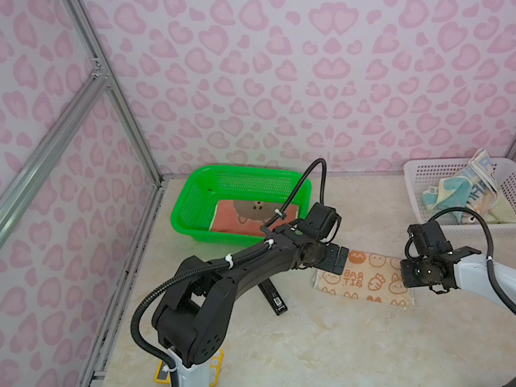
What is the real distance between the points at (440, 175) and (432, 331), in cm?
49.3
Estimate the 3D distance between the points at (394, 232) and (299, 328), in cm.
40.3
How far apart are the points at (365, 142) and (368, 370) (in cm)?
67.6
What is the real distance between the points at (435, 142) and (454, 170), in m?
0.111
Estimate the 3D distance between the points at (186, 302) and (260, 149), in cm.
73.4
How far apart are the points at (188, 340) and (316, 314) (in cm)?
47.4
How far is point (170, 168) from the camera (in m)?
1.251
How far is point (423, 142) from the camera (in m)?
1.172
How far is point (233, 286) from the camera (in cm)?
50.7
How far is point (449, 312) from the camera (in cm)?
92.8
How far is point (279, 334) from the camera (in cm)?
88.8
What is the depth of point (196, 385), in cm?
58.1
